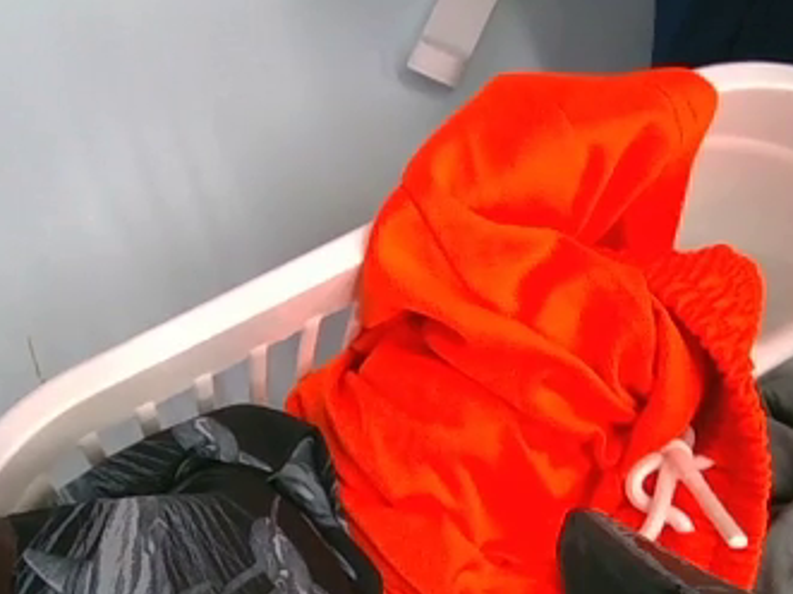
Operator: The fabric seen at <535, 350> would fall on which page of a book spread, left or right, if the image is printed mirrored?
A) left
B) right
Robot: A
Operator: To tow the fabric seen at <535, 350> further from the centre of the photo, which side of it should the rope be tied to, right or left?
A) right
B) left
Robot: A
